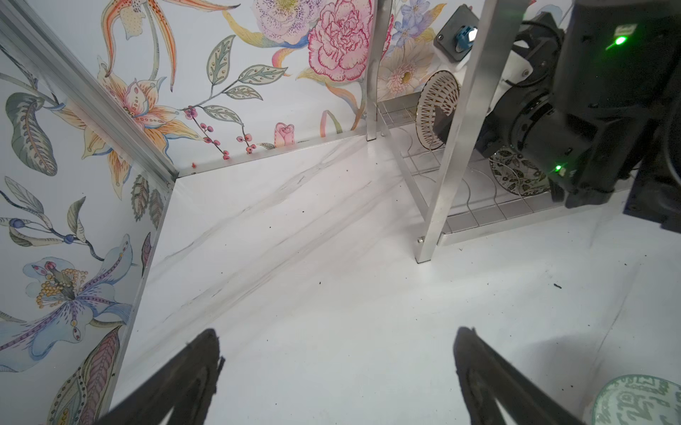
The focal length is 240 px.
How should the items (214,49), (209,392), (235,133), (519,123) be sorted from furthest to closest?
(235,133) → (214,49) → (519,123) → (209,392)

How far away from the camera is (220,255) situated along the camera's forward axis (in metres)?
0.395

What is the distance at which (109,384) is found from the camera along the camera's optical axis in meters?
0.356

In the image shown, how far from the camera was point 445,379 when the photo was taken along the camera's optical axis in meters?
0.268

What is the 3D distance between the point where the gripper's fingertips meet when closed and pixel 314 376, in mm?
240

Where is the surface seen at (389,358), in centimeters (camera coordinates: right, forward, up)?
(6.3, 28.7, -17.0)

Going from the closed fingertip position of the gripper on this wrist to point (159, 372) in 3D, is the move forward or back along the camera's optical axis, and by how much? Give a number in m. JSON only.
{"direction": "back", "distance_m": 0.023}

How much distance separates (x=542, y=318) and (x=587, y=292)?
0.069 meters

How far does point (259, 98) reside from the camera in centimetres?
47.4

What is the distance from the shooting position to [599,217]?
34.4 centimetres

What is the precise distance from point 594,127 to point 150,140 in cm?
65.6

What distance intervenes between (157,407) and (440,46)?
29.1 cm

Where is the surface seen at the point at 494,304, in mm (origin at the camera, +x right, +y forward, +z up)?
(199, 301, -115)

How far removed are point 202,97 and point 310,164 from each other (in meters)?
0.233

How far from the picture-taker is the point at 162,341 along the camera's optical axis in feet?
1.086

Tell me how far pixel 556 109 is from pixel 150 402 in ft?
0.883

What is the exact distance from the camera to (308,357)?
299 mm

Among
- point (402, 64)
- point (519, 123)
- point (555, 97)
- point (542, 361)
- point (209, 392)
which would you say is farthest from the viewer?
point (402, 64)

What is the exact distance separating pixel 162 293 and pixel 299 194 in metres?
0.261

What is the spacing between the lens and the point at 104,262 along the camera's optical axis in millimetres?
386

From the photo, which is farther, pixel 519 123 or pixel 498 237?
pixel 498 237

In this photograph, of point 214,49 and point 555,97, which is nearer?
point 555,97

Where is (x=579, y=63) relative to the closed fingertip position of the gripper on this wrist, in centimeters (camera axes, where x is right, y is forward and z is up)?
(15.4, 5.6, 13.5)

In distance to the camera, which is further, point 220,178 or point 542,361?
point 220,178

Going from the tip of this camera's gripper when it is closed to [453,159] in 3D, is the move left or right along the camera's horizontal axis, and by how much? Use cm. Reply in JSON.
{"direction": "right", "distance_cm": 9.7}

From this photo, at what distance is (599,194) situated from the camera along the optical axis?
0.189 m

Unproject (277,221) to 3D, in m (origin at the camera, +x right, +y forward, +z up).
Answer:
(-0.104, 0.419, -0.024)
